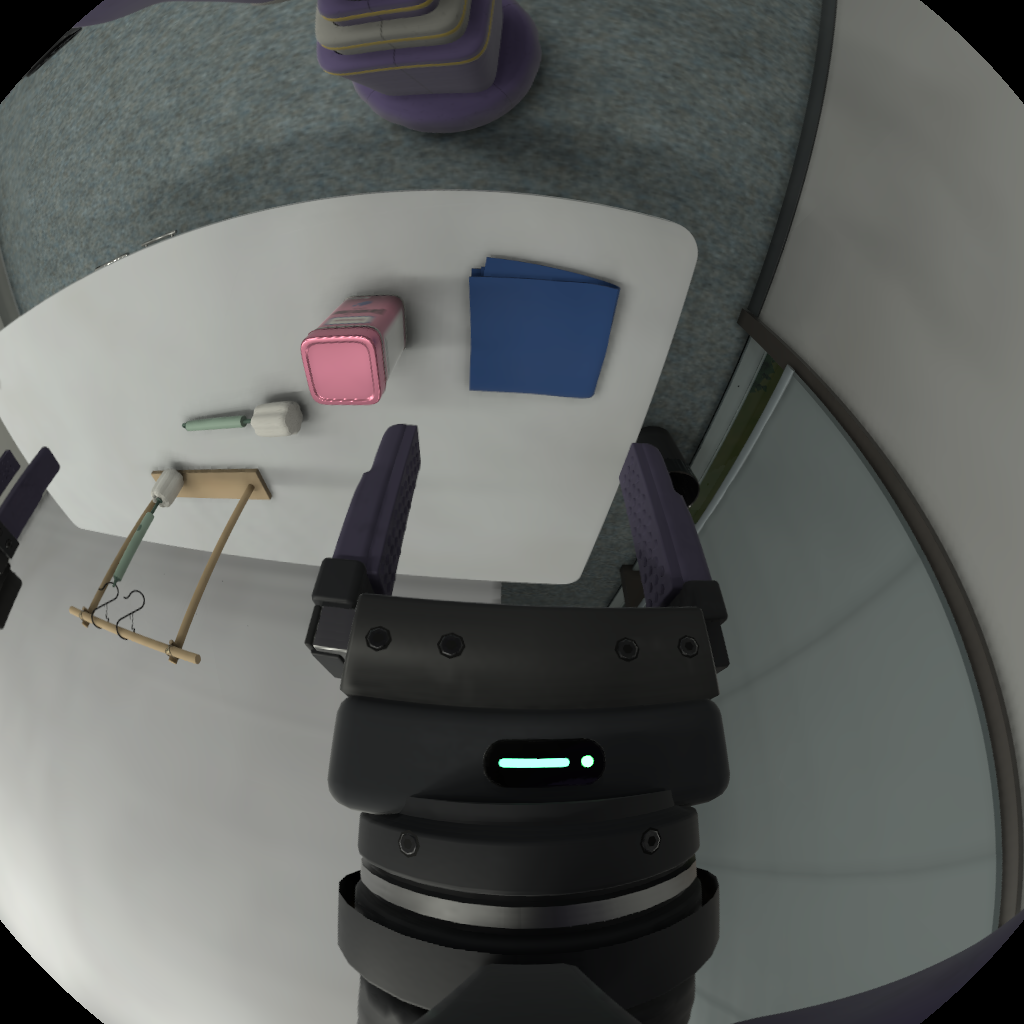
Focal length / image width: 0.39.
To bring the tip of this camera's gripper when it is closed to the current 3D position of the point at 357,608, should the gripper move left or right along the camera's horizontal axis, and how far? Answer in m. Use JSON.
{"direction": "left", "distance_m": 0.033}

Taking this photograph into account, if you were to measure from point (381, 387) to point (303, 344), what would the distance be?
0.285ft

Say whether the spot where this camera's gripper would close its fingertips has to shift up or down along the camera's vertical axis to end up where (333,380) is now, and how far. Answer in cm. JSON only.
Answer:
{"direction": "up", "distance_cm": 10.4}

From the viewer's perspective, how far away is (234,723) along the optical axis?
739 mm

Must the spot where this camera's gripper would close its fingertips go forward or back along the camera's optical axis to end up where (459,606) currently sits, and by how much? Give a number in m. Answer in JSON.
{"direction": "back", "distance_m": 0.059}

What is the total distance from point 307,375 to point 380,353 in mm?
76

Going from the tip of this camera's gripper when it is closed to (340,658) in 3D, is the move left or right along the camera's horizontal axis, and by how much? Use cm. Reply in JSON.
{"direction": "left", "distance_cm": 3.9}

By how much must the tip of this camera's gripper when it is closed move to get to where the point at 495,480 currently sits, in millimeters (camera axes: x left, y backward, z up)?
(29, -470, 28)

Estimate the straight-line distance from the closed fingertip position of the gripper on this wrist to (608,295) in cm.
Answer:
32.6

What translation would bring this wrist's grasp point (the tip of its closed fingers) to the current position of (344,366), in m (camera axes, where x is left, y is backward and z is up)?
(0.158, -0.195, 0.113)

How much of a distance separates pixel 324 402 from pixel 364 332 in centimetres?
8.8

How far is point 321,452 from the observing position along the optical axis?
0.552 m

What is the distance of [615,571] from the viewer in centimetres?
219.8

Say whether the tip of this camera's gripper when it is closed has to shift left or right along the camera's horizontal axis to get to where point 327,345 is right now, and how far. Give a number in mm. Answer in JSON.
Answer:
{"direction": "left", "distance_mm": 169}

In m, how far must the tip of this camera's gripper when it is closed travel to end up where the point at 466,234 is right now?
0.331

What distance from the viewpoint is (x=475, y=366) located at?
17.22 inches

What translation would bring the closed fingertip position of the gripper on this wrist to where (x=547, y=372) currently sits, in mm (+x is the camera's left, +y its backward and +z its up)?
(-38, -315, 144)

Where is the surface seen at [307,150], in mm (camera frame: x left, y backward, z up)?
(563, -653, 995)

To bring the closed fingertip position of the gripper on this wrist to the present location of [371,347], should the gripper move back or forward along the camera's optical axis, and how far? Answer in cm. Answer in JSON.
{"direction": "forward", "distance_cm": 18.1}

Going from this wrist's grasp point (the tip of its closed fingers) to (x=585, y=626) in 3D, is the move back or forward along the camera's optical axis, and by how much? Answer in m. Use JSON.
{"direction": "back", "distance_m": 0.059}
